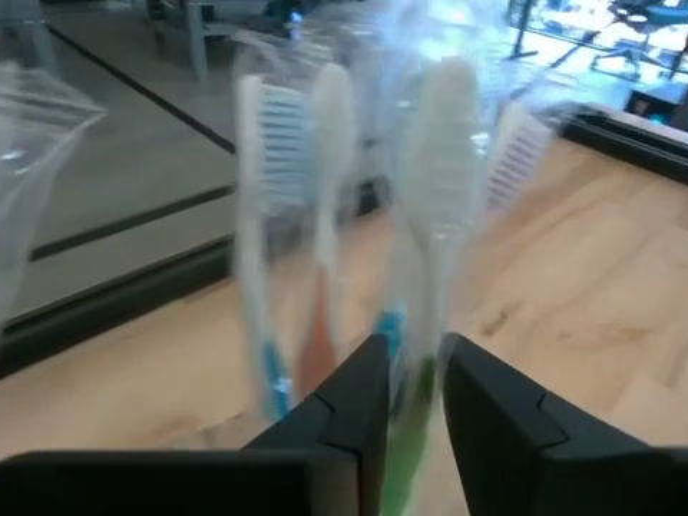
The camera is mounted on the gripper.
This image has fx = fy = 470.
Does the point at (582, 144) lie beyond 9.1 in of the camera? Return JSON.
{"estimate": true}
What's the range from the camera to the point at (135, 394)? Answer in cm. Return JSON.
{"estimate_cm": 24.4}
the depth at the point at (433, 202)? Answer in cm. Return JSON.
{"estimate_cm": 10.1}
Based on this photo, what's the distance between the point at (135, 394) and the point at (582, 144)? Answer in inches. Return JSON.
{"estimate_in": 21.7}
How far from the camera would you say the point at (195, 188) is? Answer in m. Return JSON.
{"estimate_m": 2.167}
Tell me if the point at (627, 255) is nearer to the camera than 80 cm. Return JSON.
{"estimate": true}
